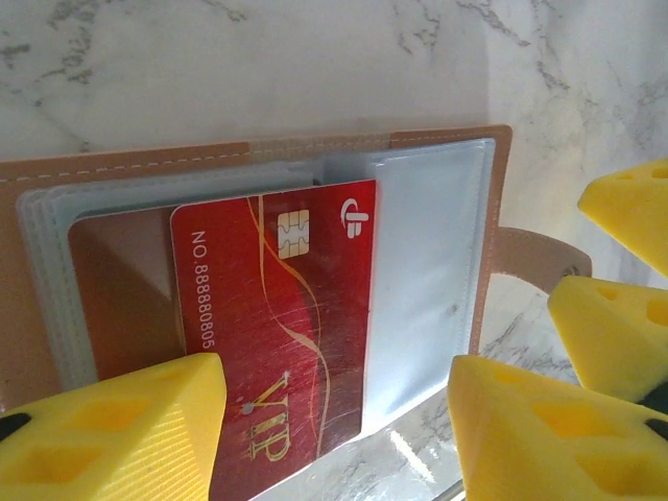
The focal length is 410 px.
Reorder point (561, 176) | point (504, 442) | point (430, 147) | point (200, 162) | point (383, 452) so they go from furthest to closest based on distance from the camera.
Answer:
point (561, 176) → point (383, 452) → point (430, 147) → point (200, 162) → point (504, 442)

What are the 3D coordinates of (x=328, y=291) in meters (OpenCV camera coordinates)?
(-0.001, 0.011, 0.106)

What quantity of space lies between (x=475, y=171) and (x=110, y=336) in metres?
0.114

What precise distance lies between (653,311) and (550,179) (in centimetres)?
9.1

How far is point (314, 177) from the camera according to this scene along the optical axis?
0.352 feet

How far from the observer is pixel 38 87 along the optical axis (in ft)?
0.230

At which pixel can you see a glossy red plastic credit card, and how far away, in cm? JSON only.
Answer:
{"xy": [277, 324], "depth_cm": 9.9}

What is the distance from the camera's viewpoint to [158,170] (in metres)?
0.085

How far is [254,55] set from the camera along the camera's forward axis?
9.1cm

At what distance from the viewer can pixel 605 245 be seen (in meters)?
0.256

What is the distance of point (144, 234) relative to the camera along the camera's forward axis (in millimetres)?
76

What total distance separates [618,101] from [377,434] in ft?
0.662

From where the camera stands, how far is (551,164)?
0.184m

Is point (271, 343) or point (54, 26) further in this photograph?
point (271, 343)

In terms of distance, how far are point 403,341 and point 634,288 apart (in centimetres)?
6.9

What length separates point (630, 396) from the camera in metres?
0.108

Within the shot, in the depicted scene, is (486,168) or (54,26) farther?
(486,168)

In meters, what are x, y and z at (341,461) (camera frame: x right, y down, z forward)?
(0.004, 0.082, 0.156)

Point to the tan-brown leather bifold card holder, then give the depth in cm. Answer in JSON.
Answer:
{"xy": [261, 157], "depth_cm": 9.9}
